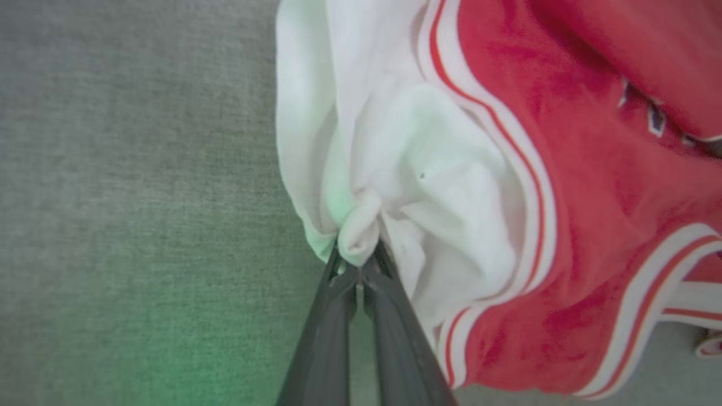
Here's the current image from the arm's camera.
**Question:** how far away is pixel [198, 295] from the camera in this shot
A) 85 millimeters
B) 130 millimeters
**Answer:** A)

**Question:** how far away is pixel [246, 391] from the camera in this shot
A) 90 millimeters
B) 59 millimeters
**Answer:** A)

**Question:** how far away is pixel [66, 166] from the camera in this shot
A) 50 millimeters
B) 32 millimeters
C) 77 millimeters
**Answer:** C)

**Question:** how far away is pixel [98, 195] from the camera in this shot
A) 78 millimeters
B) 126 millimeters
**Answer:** A)

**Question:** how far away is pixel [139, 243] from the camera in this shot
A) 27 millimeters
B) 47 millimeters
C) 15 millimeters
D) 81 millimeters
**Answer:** D)

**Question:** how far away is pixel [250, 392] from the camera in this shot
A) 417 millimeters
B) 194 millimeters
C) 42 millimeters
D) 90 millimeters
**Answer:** D)

